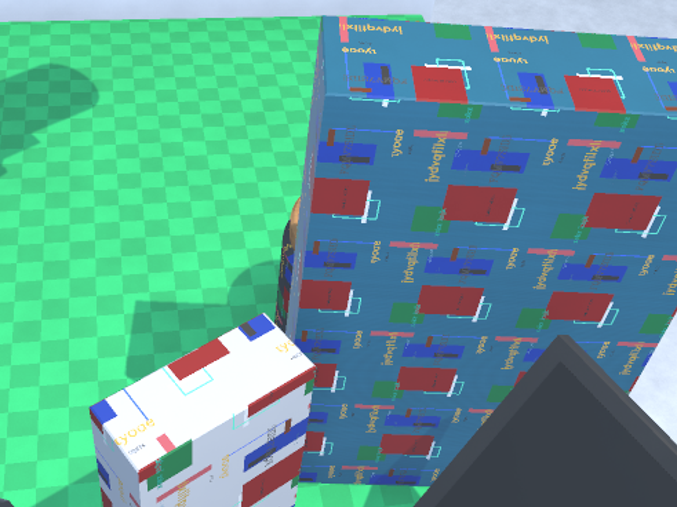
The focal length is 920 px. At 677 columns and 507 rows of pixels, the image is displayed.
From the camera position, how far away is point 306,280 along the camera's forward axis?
433 millimetres

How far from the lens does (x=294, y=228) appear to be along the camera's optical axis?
55.4cm

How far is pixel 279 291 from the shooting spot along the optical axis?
1.958ft

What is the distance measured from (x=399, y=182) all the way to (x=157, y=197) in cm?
37.6

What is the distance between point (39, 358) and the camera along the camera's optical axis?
0.61 m

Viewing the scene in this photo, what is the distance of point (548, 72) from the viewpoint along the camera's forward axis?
38.3 centimetres

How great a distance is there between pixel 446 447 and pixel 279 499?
110 millimetres

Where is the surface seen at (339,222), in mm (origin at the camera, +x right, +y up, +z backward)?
(1, 14, -406)

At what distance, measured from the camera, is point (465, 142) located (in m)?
0.38

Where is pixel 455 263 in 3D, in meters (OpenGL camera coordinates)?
(0.054, -0.005, -0.429)

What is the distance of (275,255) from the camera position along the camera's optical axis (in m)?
0.70

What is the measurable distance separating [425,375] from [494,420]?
5.6cm

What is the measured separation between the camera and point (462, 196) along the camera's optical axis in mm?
398

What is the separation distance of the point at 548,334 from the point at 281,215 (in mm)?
308

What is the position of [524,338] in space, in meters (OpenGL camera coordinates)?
(0.094, -0.043, -0.470)

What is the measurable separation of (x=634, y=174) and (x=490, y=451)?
14.7 centimetres

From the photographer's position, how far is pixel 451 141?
1.234 ft
